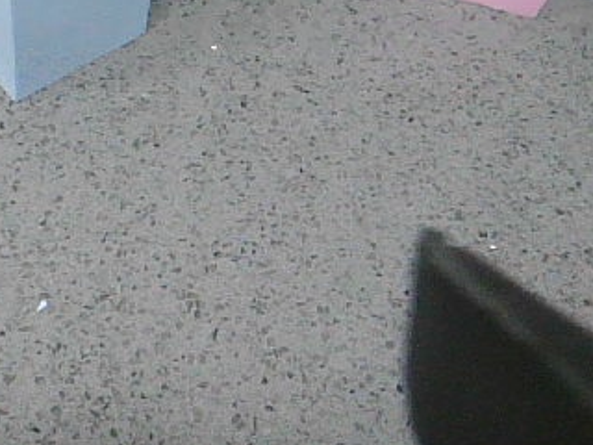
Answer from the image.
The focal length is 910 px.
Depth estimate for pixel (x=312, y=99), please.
33.9 centimetres.
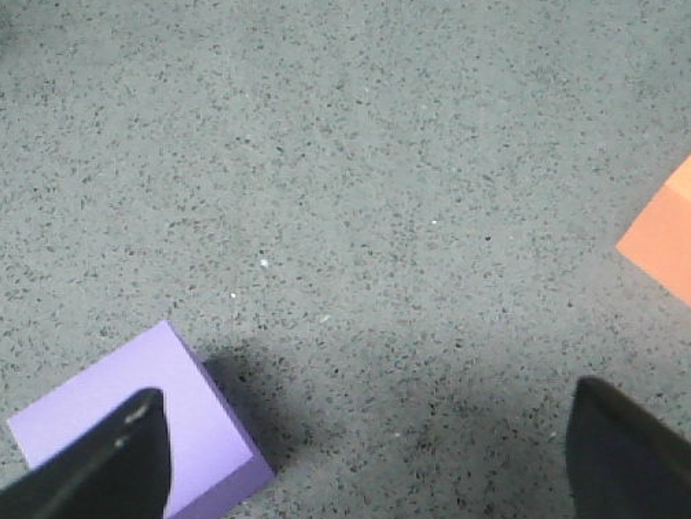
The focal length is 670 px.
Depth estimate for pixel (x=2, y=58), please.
37.0 centimetres.
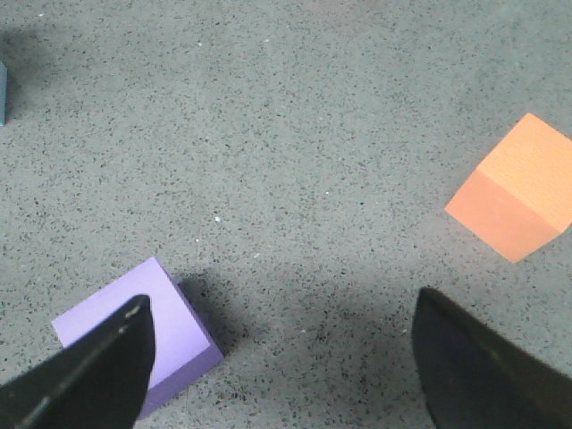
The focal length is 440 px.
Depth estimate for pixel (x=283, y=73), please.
37.7 centimetres.
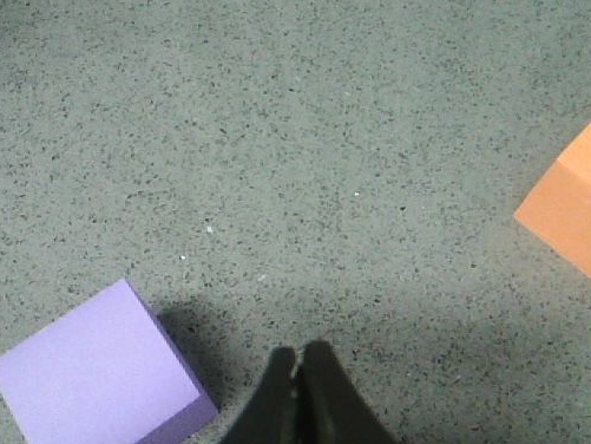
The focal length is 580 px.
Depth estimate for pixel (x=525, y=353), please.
29.1 centimetres.
